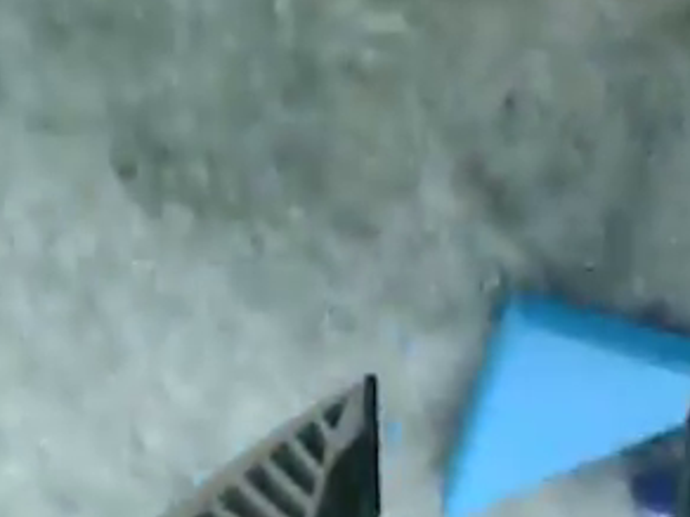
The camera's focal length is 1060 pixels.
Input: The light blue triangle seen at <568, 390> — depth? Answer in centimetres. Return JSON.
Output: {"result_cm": 13.7}
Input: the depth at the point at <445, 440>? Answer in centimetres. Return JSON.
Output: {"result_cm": 15.2}
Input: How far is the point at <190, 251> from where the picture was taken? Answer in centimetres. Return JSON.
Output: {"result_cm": 14.8}
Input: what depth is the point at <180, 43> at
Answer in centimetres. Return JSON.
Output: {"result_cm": 13.7}
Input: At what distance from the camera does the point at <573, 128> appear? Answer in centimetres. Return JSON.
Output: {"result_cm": 13.1}
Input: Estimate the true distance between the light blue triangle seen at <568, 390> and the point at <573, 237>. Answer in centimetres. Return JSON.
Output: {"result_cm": 2.0}
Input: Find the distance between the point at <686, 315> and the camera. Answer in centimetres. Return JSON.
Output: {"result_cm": 13.7}
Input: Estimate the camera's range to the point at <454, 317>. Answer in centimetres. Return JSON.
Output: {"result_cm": 14.4}
